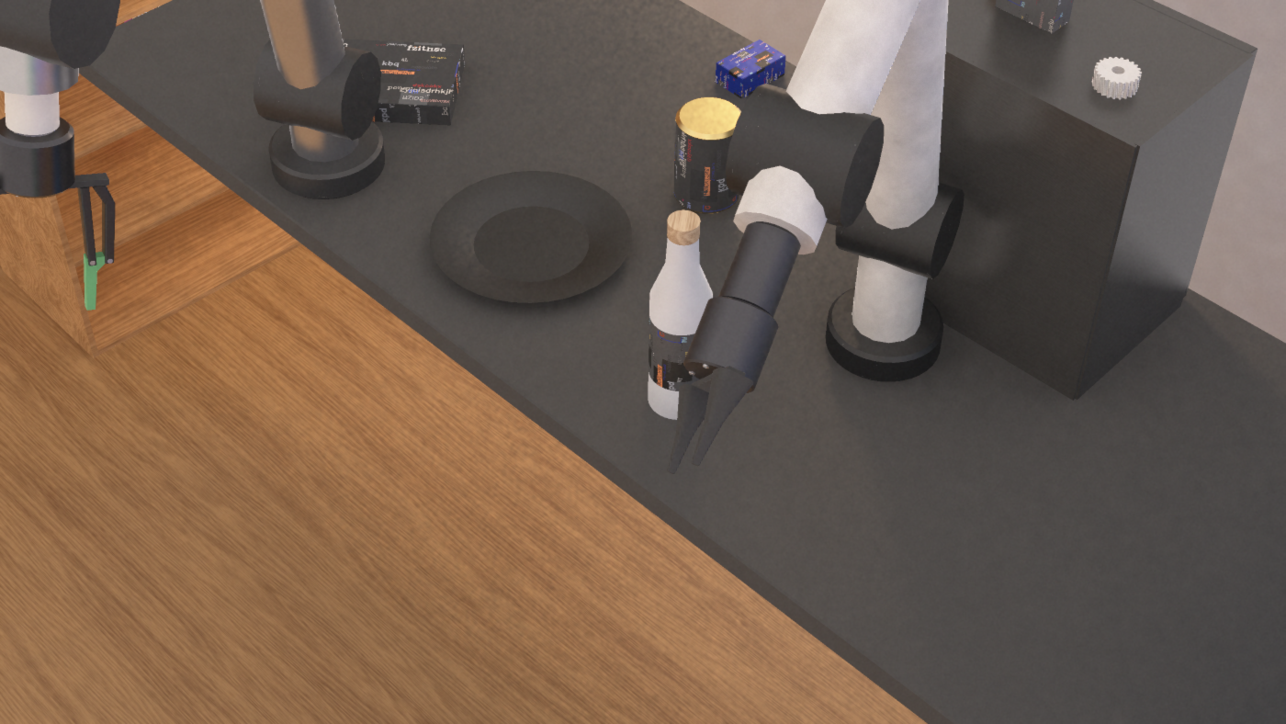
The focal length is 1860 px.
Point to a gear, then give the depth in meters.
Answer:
[1116,77], 1.678 meters

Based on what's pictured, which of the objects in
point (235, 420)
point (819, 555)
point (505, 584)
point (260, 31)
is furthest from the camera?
point (235, 420)

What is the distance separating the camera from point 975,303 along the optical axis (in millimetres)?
1885

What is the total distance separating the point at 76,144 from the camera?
2.749m

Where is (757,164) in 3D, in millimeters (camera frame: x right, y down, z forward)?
(89, -153, 1437)

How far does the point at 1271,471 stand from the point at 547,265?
0.765m

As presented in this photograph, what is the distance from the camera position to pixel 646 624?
8.547 feet

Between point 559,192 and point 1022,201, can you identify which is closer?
point 1022,201

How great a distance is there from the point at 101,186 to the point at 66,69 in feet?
0.415

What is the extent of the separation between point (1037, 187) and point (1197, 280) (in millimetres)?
797

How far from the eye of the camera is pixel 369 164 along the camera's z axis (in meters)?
2.065

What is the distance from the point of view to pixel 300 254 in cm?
315.8

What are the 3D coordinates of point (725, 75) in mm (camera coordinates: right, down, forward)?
(98, -341, 2211)

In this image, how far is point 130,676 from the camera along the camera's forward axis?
253.3 centimetres

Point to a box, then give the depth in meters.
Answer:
(750, 68), 2.203 meters

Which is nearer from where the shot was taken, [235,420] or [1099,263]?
[1099,263]

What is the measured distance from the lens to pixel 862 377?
6.139ft

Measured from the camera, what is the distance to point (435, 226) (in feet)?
6.604

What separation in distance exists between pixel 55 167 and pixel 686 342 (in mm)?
591
